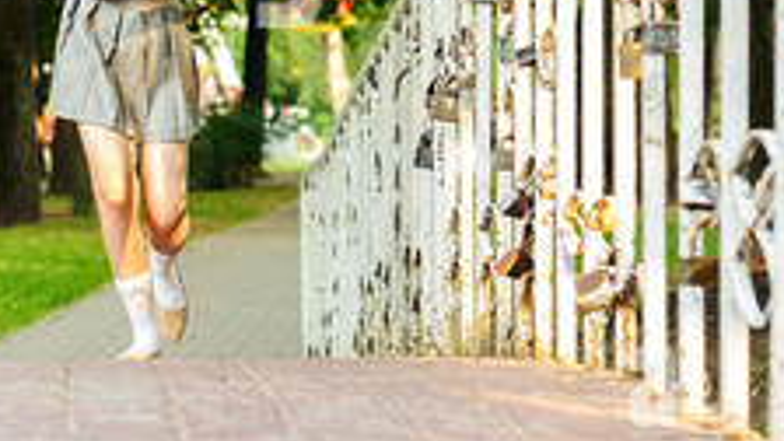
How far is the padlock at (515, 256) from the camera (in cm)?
1041.4
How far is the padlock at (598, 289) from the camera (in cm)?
910.9
